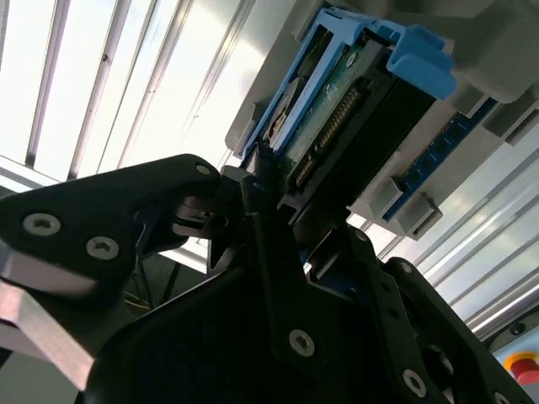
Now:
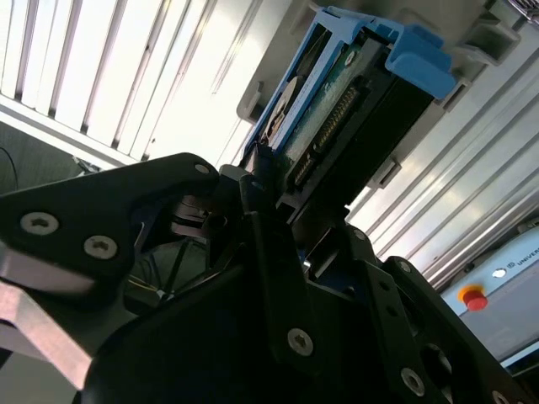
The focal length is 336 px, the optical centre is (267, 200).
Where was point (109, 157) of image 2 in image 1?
hidden
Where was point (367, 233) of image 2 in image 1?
hidden
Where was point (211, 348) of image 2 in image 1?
on the gripper
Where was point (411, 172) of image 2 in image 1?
[453, 213]
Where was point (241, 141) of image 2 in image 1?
hidden
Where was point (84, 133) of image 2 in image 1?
[30, 166]
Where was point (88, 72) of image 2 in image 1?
[28, 90]
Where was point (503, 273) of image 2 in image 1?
out of view
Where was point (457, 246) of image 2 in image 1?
[504, 298]
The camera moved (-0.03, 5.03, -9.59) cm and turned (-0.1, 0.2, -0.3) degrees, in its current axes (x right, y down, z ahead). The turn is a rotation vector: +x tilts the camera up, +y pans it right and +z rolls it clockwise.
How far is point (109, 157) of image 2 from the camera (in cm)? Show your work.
In image 1: hidden, so can't triangulate
Depth ≈ 43.4 cm
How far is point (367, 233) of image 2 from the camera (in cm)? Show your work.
In image 1: hidden, so can't triangulate
Depth ≈ 48.5 cm
